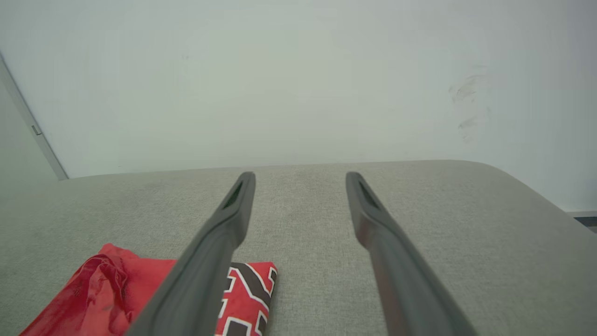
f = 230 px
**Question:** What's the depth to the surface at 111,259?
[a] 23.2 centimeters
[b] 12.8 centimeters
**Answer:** a

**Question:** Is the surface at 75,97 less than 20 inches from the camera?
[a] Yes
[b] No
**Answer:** b

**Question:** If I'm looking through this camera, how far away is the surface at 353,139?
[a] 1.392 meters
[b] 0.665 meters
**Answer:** b

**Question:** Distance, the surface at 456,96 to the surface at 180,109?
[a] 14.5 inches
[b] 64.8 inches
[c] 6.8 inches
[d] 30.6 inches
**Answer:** d

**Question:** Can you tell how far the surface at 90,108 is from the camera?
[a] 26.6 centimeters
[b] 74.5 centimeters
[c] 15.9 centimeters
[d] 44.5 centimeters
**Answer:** b

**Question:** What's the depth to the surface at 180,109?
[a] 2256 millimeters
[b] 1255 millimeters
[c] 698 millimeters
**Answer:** c

